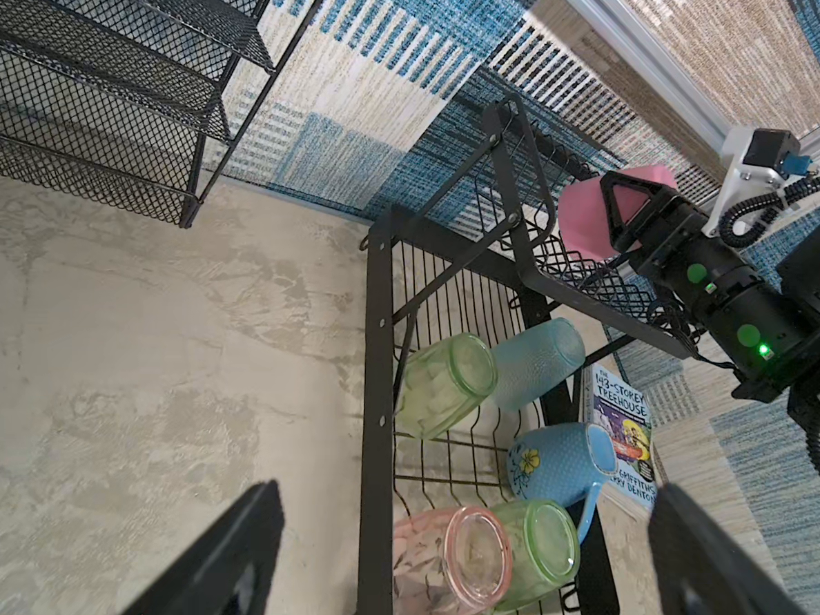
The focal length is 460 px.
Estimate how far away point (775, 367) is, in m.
0.315
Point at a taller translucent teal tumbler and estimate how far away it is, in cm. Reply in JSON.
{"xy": [540, 360], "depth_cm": 53.8}
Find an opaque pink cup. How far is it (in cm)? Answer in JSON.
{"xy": [578, 225], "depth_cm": 45.2}
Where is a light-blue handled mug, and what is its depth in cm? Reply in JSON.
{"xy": [553, 461], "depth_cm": 50.4}
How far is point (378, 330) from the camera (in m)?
0.486
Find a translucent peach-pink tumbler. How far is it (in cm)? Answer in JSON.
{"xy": [449, 560], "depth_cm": 33.6}
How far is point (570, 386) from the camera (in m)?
0.627
